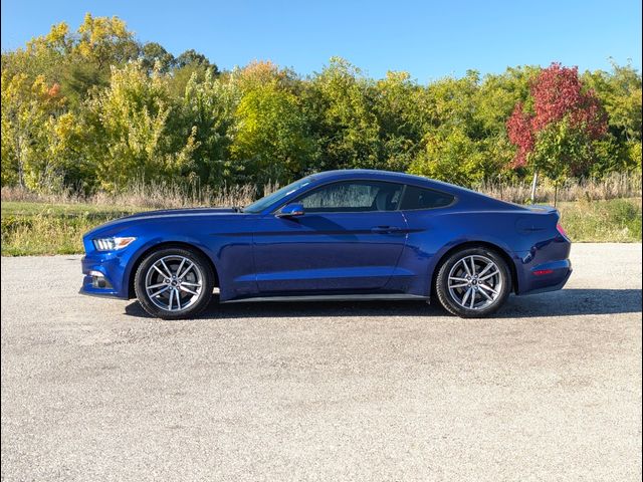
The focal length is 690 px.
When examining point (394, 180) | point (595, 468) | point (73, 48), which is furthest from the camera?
point (73, 48)

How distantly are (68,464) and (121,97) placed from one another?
3171cm

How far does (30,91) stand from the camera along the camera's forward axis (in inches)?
1609

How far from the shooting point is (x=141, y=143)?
32.7 m

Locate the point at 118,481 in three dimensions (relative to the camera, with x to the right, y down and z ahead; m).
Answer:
(-0.88, 1.04, 2.98)

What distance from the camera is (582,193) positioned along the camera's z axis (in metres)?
26.2

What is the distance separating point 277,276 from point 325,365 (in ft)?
5.21

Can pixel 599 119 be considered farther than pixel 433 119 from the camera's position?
No

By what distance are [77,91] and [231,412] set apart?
153 feet

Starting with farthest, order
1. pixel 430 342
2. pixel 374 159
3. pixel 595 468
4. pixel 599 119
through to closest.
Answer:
pixel 374 159
pixel 599 119
pixel 430 342
pixel 595 468

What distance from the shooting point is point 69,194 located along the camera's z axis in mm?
29359

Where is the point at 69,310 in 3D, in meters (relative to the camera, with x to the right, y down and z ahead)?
(-2.42, 0.67, 6.62)

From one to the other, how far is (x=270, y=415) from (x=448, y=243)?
307cm

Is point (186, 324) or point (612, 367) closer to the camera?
point (612, 367)

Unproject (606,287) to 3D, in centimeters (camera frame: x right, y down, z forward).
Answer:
(336, 55, 813)

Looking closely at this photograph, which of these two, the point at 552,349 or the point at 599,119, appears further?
the point at 599,119

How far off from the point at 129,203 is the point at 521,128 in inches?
722

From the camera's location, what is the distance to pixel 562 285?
6633 millimetres

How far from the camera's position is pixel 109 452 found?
328 centimetres

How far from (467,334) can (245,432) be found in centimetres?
272

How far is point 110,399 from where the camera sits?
4.02 metres

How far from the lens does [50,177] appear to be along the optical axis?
32219 mm

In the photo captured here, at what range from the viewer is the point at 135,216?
6.68m
